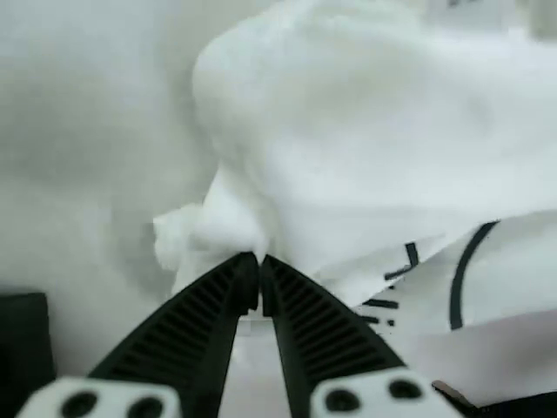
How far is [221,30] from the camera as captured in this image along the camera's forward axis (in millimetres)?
110

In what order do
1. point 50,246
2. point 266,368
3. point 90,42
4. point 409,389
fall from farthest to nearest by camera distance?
point 266,368 > point 50,246 > point 90,42 > point 409,389

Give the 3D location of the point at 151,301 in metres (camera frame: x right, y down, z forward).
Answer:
(-0.055, 0.041, 0.173)

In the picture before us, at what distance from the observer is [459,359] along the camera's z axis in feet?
0.738

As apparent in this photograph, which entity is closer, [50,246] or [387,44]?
[387,44]

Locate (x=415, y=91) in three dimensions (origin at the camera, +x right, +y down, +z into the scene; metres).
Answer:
(0.044, -0.038, 0.128)

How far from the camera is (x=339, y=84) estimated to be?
0.124 m

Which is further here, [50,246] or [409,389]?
[50,246]

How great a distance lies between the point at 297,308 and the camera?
0.341ft

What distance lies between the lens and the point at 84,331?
18.0 cm

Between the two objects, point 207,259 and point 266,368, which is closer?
point 207,259

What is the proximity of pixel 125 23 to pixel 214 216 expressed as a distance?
0.214 ft

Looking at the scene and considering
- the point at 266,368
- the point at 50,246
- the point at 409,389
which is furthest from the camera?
the point at 266,368

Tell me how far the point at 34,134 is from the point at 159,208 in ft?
0.147

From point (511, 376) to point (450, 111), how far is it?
0.644ft

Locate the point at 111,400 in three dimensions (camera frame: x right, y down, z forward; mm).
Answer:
(-30, 34, 70)

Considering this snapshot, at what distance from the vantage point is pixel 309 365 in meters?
0.087

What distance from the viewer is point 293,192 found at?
138 millimetres

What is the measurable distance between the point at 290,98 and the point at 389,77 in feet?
0.105

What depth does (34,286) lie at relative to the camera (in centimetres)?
16.1

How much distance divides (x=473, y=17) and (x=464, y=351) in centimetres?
17.6

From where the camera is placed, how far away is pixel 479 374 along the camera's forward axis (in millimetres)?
237

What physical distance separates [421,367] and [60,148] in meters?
0.212
